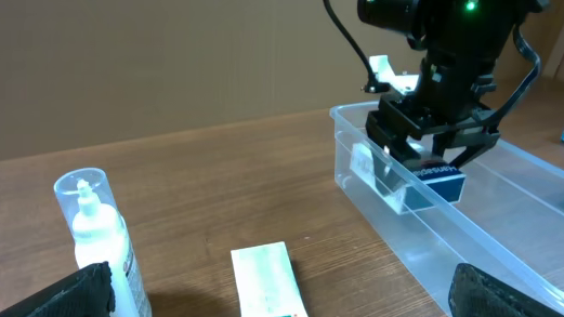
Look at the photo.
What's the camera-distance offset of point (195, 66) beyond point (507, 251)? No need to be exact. Estimated 0.35 meters.
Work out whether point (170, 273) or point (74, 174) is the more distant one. Probably point (170, 273).
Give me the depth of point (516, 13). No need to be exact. Approximately 0.25 meters.
